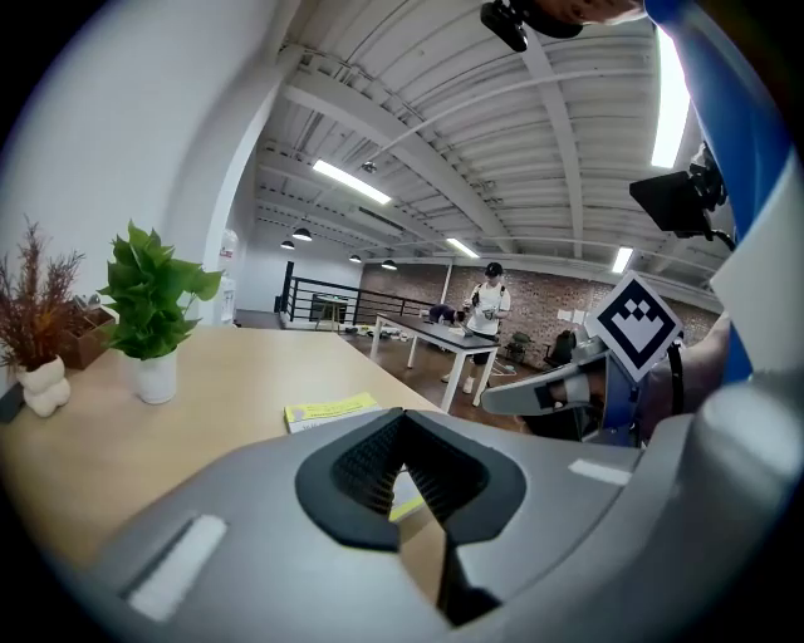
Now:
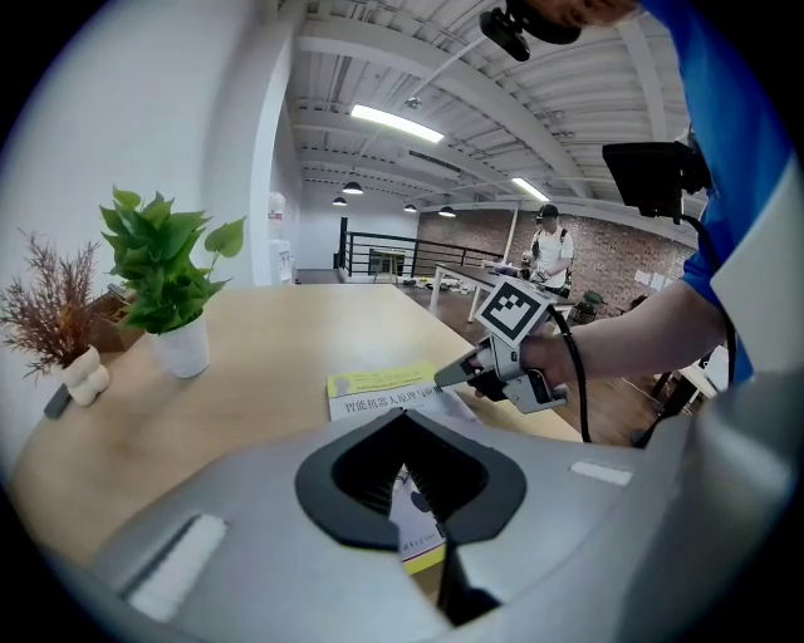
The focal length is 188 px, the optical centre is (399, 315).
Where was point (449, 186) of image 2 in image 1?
[392, 241]
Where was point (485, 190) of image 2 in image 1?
[424, 247]
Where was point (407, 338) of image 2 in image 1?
[349, 378]
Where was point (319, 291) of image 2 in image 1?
[269, 334]
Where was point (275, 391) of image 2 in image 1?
[241, 417]
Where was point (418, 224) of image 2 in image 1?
[362, 274]
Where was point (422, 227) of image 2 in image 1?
[365, 278]
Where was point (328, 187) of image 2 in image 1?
[279, 229]
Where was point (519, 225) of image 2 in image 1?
[453, 278]
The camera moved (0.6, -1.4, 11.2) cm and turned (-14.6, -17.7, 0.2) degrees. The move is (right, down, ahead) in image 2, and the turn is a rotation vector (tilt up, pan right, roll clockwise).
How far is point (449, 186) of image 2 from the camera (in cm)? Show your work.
Same point in image 1: (392, 241)
Lens distortion: too large to triangulate
Depth by eye ≈ 458.4 cm
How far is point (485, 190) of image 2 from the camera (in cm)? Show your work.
Same point in image 1: (424, 247)
Lens distortion: too large to triangulate
Depth by eye ≈ 441.0 cm
